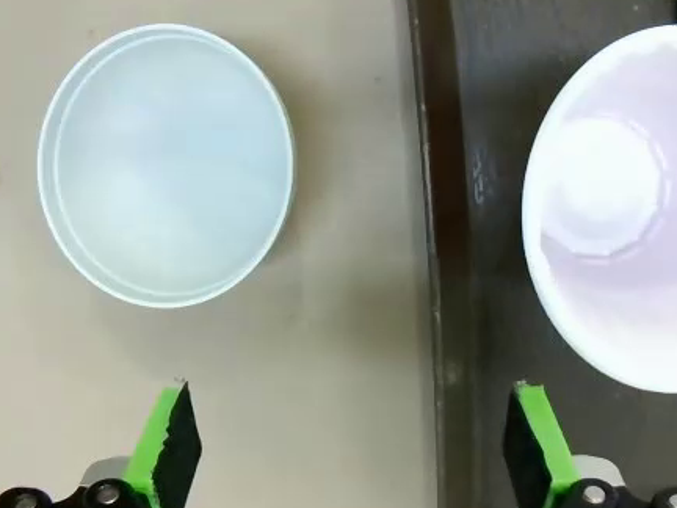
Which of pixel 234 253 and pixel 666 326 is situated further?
pixel 234 253

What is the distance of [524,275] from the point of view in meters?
0.246

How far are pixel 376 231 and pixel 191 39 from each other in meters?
0.117

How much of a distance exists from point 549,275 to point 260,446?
199mm

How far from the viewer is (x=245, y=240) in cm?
26.3

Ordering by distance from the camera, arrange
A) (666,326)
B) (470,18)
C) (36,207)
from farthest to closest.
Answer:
1. (36,207)
2. (470,18)
3. (666,326)

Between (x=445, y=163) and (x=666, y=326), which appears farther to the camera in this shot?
(x=445, y=163)

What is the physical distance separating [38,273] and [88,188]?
7.5 centimetres

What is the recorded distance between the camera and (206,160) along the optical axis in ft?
0.848

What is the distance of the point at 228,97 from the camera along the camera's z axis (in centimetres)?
25.1

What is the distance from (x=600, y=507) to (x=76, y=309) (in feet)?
0.904

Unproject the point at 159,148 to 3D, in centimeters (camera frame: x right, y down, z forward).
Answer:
(-8.6, -5.0, 25.9)

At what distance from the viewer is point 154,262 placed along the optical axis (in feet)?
0.872

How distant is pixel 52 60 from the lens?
0.262 m

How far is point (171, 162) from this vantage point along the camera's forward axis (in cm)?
26.1

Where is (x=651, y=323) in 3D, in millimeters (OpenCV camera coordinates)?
(101, 23, 164)

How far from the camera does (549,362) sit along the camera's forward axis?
9.90 inches

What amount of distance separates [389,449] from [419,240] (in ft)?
0.350

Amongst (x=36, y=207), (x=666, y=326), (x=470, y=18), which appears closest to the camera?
(x=666, y=326)

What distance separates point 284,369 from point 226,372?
0.031m

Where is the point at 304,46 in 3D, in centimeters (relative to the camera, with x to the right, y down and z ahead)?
(-1.5, -9.3, 24.4)

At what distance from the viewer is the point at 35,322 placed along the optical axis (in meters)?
0.292

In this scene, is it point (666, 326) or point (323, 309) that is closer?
point (666, 326)
